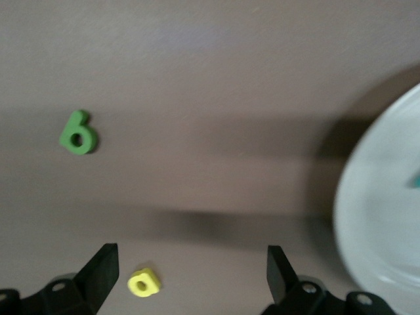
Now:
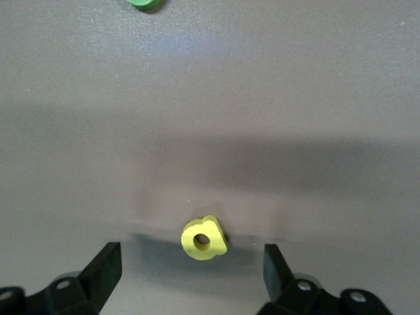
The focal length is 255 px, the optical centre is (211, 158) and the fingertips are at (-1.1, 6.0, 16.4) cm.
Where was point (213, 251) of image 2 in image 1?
[149, 291]
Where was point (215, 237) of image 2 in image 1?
[150, 283]
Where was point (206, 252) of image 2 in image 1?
[145, 292]
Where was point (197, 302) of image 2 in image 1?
out of view
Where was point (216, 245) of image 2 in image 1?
[151, 288]
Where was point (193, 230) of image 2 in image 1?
[136, 278]
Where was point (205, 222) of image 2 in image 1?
[143, 273]
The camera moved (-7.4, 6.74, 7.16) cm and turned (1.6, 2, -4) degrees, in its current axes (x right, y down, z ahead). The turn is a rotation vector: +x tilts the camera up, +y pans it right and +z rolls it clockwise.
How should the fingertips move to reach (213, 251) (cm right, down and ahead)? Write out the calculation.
Same point in image 1: (149, 291)
Lens distortion: small
Without the rotation = (149, 291) rotated by (-1.6, -2, 4) degrees = (129, 296)
Shift in x = 129 − 213 = -84 px
Pixels from centre = 129 − 211 = -82 px
Depth = (focal length × move right − pixels from centre × move ahead) / shift = (255 × (-7.4) − (-82) × 7.16) / (-84) = (-1887 − (-587.12)) / (-84) = -1299.88 / (-84) = 15.5 cm
Right of the camera = (x − centre x) × depth / focal length = (213 − 211) × 15.5 / 255 = 0.1 cm
Down from the camera = (y − centre y) × depth / focal length = (251 − 158) × 15.5 / 255 = 5.7 cm
From the fingertips = (right, down, depth) − fingertips = (0.1, 5.7, 15.5) − (-1.1, 6.0, 16.4) = (1.2, -0.3, -0.9) cm
Would closing now pinch that exact spot? yes
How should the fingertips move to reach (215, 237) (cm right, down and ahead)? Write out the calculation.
Same point in image 1: (150, 283)
Lens distortion: small
Without the rotation = (150, 283) rotated by (-1.6, -2, 4) degrees = (131, 288)
Shift in x = 131 − 215 = -84 px
Pixels from centre = 131 − 211 = -80 px
Depth = (focal length × move right − pixels from centre × move ahead) / shift = (255 × (-7.4) − (-80) × 7.16) / (-84) = (-1887 − (-572.8)) / (-84) = -1314.2 / (-84) = 15.6 cm
Right of the camera = (x − centre x) × depth / focal length = (215 − 211) × 15.6 / 255 = 0.2 cm
Down from the camera = (y − centre y) × depth / focal length = (237 − 158) × 15.6 / 255 = 4.8 cm
From the fingertips = (right, down, depth) − fingertips = (0.2, 4.8, 15.6) − (-1.1, 6.0, 16.4) = (1.3, -1.2, -0.8) cm
Would closing now pinch that exact spot? maybe
